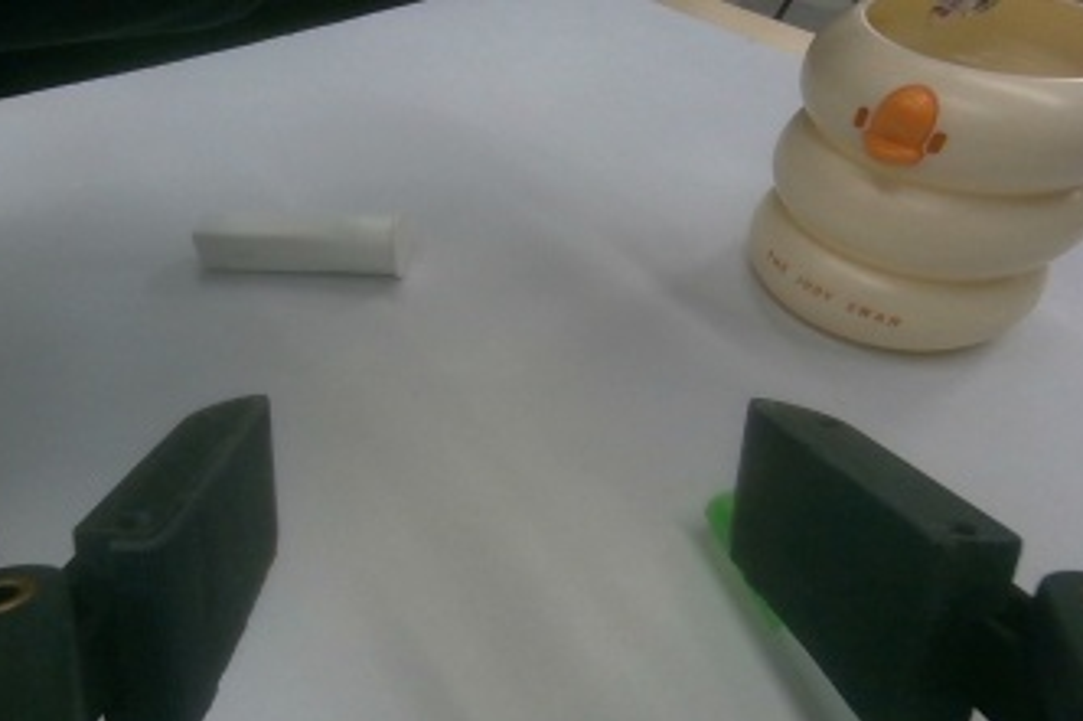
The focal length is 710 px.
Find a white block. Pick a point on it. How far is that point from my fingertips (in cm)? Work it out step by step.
Where the fingertips would meet: at (495, 433), depth ≈ 11.2 cm
White block: at (305, 246), depth ≈ 29.3 cm
Ahead = object depth - fingertip depth = 29.3 - 11.2 = 18.1 cm
Right of the fingertips ≈ -6.4 cm
Down from the fingertips ≈ -6.7 cm
Distance = sqrt(ahead^2 + right^2 + down^2) = sqrt(18.1^2 + (-6.4)^2 + (-6.7)^2) = 20.3 cm
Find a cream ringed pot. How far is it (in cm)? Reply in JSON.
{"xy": [947, 181], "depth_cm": 21.2}
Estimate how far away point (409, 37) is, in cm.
48.5
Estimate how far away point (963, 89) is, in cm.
19.8
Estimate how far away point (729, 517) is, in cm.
20.3
